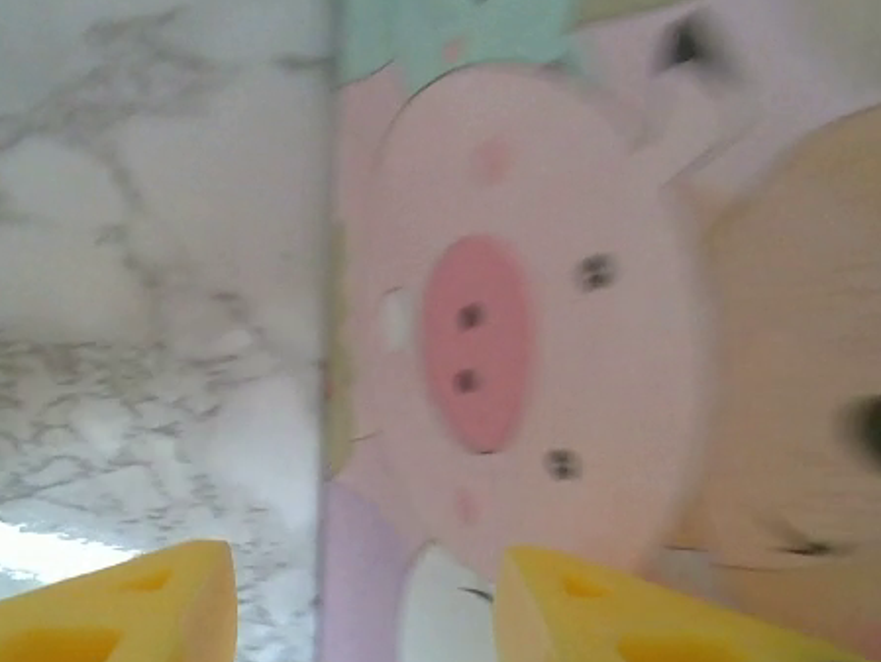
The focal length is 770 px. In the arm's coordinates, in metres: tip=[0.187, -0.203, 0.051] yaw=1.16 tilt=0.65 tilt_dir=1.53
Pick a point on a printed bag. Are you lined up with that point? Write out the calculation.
Printed bag: pixel (579, 309)
Going straight down, the gripper lands at: (224, 462)
Gap right in the picture ≈ 0.018 m
Gap up in the picture ≈ 0.035 m
Picture right, in the arm's axes = (cos(yaw), sin(yaw)) = (cos(1.16), sin(1.16)) = (0.399, 0.917)
Picture up, in the arm's axes = (-sin(yaw), cos(yaw)) = (-0.917, 0.399)
Move = gap right × picture right + gap up × picture up = 0.018 × (0.399, 0.917) + 0.035 × (-0.917, 0.399) = (-0.025, 0.030) m
New position = tip + move = (0.187, -0.203) + (-0.025, 0.030) = (0.162, -0.173) m
Length of the move = √((-0.025)² + 0.030²) = 0.039 m
Lined up (within 0.02 m)? 0.039 ≥ 0.02, so no
